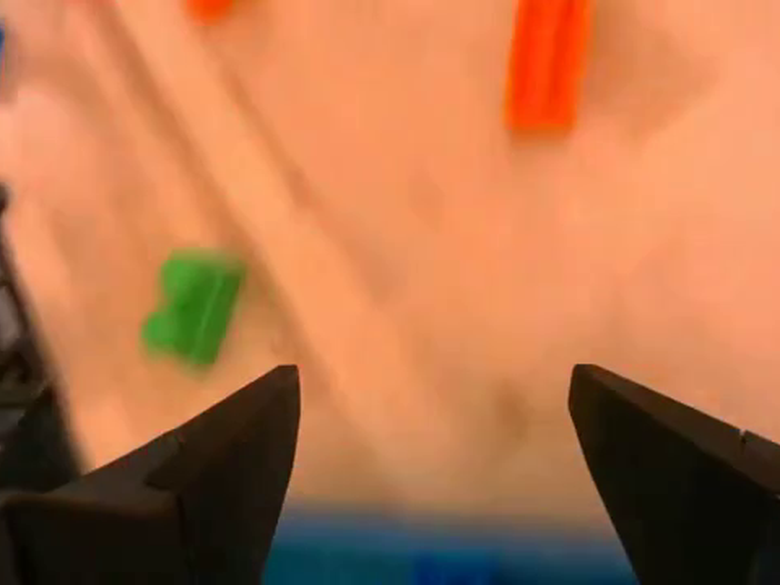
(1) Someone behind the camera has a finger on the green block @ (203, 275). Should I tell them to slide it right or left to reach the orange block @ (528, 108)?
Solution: Right.
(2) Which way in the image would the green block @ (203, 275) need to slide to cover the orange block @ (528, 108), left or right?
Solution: Right.
